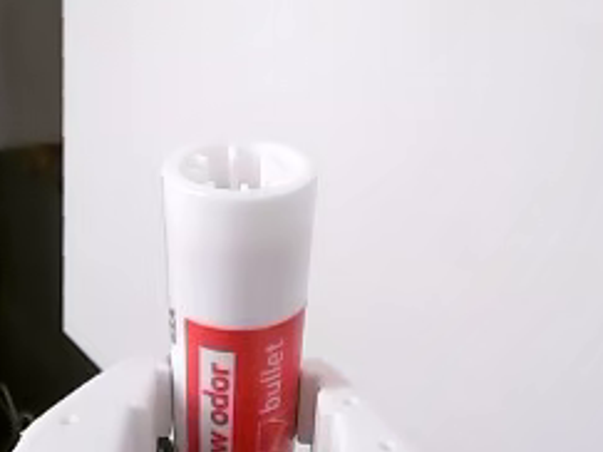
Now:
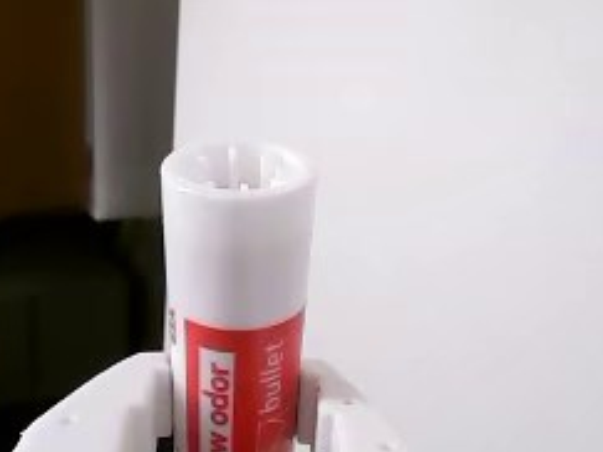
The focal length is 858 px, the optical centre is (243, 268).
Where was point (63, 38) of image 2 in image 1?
out of view
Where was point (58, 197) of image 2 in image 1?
out of view
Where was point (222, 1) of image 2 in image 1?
out of view
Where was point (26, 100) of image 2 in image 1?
out of view
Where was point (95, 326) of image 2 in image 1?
out of view
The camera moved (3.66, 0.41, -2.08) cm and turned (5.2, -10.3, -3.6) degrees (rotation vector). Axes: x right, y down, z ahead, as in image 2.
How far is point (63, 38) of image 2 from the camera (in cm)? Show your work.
Match in image 1: out of view, so can't triangulate
Estimated depth ≈ 79.9 cm
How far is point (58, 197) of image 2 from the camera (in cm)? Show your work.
Match in image 1: out of view, so can't triangulate
Estimated depth ≈ 86.5 cm
